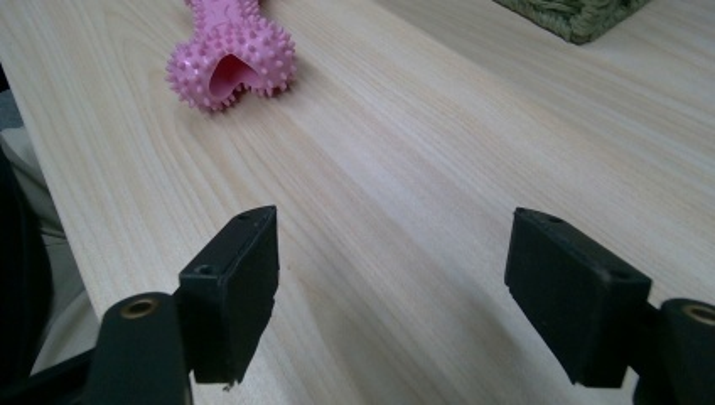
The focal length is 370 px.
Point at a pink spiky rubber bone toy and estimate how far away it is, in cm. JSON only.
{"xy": [236, 56], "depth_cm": 15.8}
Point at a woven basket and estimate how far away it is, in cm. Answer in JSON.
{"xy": [577, 19], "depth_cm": 16.1}
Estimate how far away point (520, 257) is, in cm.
9.0
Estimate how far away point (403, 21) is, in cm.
19.3
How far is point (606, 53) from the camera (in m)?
0.164
